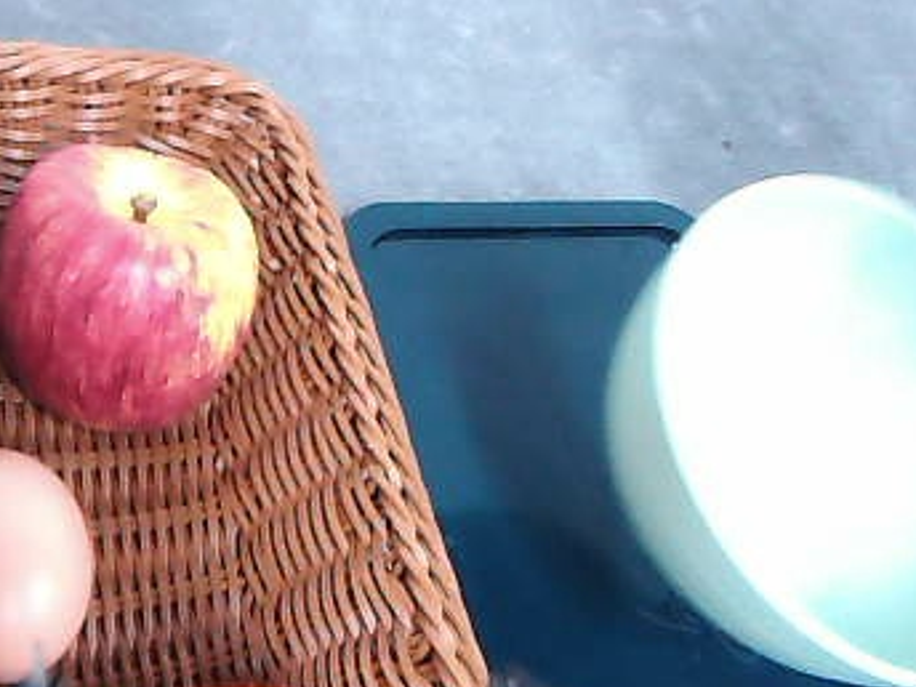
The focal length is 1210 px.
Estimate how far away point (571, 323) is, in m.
0.446
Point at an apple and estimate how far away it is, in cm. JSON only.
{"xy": [126, 280], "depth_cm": 29.8}
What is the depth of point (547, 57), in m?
0.524
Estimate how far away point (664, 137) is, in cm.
52.1
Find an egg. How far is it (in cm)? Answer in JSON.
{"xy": [1, 547], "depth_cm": 28.6}
